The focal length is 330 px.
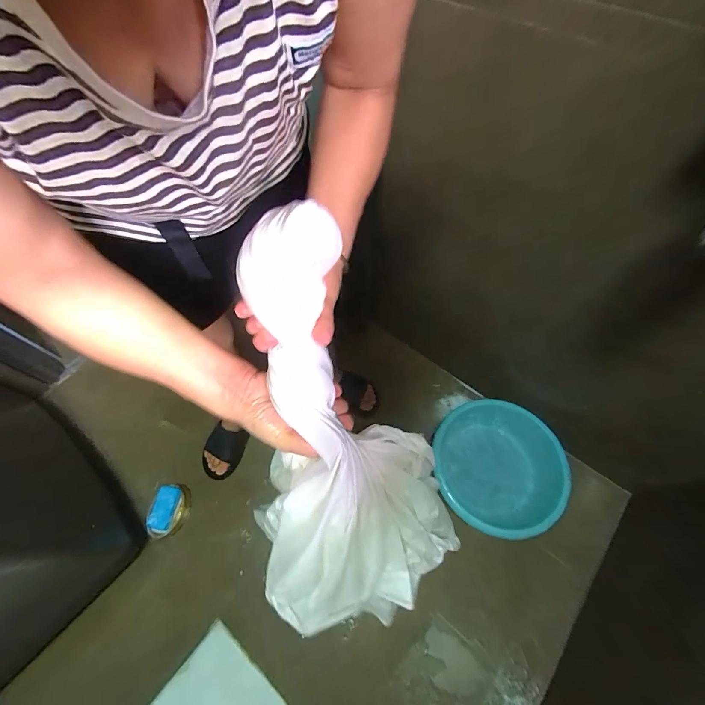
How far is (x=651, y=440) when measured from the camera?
0.726m

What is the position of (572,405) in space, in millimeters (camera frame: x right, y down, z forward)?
(588, 142, 892)

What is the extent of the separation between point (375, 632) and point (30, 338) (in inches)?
51.96

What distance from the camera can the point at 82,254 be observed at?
283 mm

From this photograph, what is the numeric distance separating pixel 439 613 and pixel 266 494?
56.9cm

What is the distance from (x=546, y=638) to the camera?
817 millimetres

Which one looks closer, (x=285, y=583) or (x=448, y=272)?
(x=285, y=583)

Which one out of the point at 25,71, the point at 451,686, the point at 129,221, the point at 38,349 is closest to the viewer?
the point at 25,71

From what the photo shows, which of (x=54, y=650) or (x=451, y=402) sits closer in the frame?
(x=54, y=650)

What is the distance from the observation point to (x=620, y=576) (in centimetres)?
86.2

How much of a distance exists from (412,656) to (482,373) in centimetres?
84.5

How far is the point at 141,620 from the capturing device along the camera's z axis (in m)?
0.852

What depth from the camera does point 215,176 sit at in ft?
0.843

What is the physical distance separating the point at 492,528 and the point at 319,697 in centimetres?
57.2

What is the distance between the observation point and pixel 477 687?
0.772 metres

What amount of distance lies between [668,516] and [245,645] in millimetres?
1060

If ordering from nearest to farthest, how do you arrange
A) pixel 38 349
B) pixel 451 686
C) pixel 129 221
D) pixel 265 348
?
pixel 265 348 → pixel 129 221 → pixel 451 686 → pixel 38 349

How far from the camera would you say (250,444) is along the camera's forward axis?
1.127 metres

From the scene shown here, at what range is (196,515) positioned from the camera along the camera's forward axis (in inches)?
39.29

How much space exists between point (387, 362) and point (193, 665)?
1.039 metres

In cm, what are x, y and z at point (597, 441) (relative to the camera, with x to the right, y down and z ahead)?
(63.7, 23.2, 86.8)

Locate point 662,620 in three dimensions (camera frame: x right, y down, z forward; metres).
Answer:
(0.711, 0.615, 0.767)

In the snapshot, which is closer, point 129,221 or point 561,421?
point 129,221
